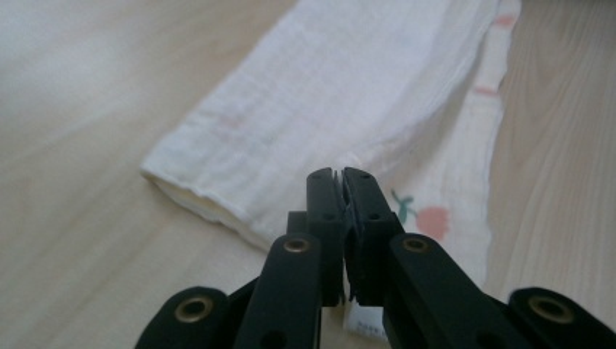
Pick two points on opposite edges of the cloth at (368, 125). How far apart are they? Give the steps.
Physical size ≈ 16.3 cm
Edge pixels: (198, 105), (492, 141)
Size in pixels = sqrt((492 - 198)^2 + (141 - 105)^2) = 296 px
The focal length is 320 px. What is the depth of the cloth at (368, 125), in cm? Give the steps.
Distance from the camera = focal length * physical size / size in pixels = 320 * 16.3 / 296 = 17.6 cm
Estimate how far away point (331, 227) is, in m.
0.077
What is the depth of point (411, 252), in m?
0.068
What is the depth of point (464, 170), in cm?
16.1
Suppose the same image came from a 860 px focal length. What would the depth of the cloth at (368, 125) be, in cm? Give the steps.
Distance from the camera = focal length * physical size / size in pixels = 860 * 16.3 / 296 = 47.4 cm
